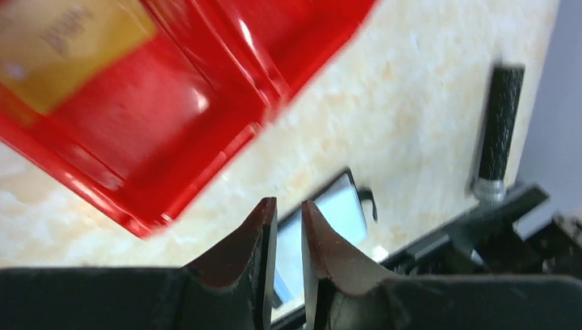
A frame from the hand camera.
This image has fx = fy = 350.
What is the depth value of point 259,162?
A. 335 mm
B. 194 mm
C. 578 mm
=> A
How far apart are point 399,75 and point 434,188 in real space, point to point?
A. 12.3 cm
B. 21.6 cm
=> B
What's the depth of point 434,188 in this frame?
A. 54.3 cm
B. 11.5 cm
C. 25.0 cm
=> A
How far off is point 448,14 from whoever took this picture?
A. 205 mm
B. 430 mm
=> B
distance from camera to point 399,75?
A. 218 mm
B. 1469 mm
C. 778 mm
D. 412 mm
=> D
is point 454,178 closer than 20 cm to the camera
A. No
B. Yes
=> A
